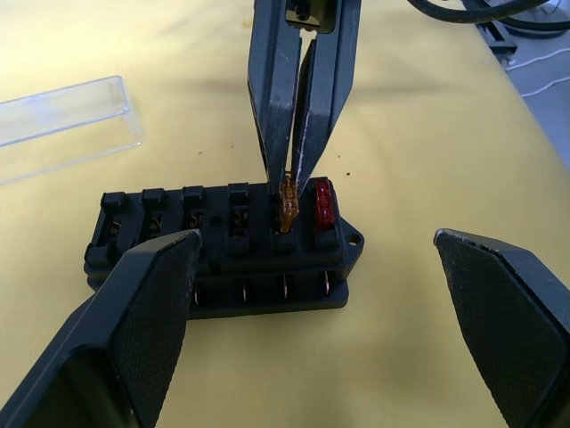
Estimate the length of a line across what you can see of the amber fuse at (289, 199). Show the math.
Real size ≈ 1.9 cm
Opposite edges: (289, 171), (289, 230)
Apparent size = 230 - 171 = 59 px
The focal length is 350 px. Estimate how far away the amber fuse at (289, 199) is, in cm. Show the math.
Distance from the camera = focal length * real size / apparent size = 350 * 1.9 / 59 = 11.3 cm
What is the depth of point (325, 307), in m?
0.127
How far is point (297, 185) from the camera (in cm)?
11.3
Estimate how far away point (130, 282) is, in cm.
6.6
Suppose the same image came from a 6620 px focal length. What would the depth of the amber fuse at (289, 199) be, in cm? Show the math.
Distance from the camera = focal length * real size / apparent size = 6620 * 1.9 / 59 = 213.2 cm
